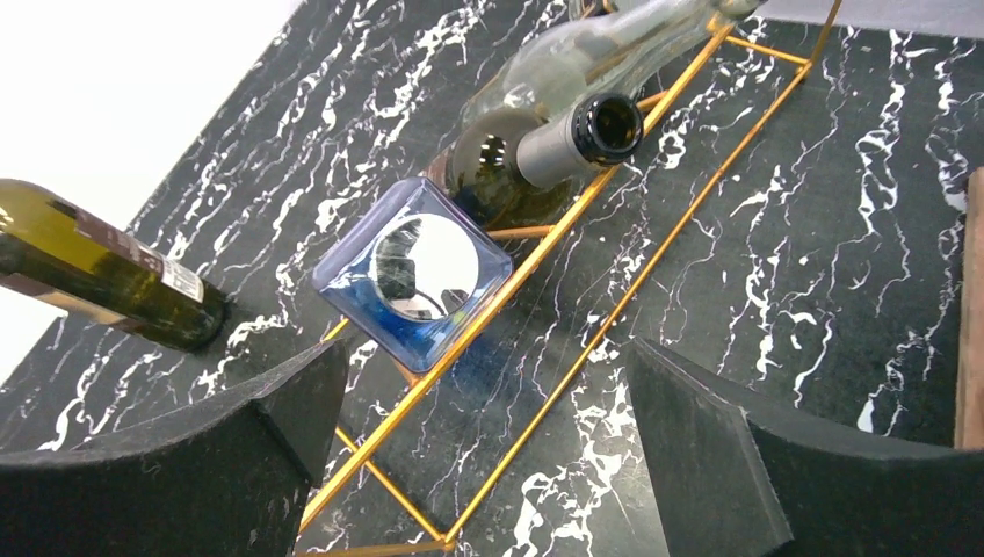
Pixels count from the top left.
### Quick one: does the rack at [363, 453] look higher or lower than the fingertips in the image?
lower

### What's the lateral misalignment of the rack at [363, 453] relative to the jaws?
left: 4 cm

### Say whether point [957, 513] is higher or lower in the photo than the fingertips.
lower

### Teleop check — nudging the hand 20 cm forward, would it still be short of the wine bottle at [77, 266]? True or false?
false

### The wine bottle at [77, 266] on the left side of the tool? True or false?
true

